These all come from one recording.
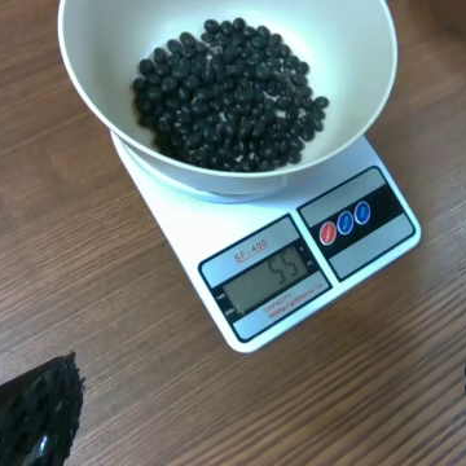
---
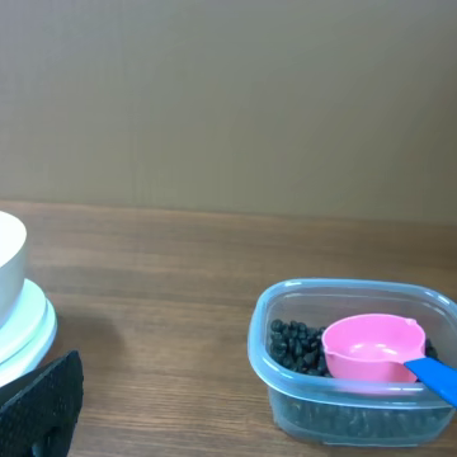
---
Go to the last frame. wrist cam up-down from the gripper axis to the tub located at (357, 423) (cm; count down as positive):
15.1
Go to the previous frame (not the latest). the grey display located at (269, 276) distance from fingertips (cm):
16.7
